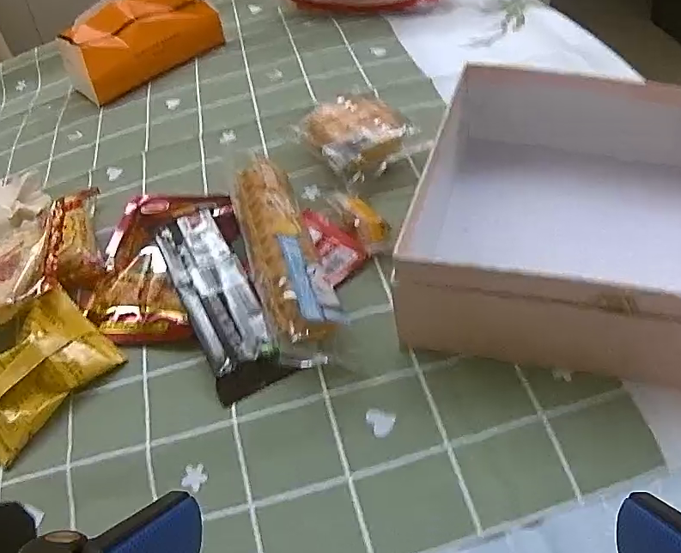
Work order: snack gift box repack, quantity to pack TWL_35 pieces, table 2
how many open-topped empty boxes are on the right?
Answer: One
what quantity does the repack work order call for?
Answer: The work order calls for TWL_35 pieces.
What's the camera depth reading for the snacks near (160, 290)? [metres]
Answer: roughly 0.395 m
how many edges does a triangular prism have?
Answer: Nine
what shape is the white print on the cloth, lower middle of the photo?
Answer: A heart
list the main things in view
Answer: Packaged snacks, pink box, orange box, green checked cloth
